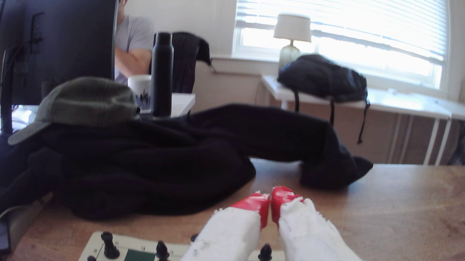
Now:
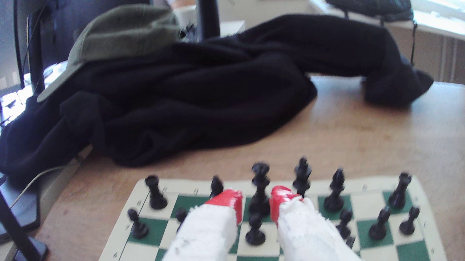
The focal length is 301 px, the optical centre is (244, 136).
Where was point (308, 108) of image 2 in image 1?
[246, 187]
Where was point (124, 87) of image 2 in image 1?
[86, 150]
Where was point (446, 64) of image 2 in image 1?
[398, 140]
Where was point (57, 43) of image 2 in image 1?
[26, 87]
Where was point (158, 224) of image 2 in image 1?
out of view
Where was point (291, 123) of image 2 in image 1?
[229, 200]
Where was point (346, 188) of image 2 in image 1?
[273, 258]
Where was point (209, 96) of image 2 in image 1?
[157, 170]
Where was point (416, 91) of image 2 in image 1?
[351, 174]
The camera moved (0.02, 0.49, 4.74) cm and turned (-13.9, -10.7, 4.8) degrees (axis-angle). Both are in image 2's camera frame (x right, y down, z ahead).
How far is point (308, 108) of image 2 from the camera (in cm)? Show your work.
Same point in image 1: (246, 187)
Lens distortion: small
With the camera's turn undone = (246, 187) rotated by (13.9, 10.7, -4.8) degrees = (304, 111)
Shift in x = 304 - 308 = -4 px, too small to triangulate
Depth by eye ≈ 45.9 cm
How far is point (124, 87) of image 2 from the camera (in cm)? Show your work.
Same point in image 1: (86, 150)
Lens distortion: too large to triangulate
Depth by eye ≈ 35.2 cm
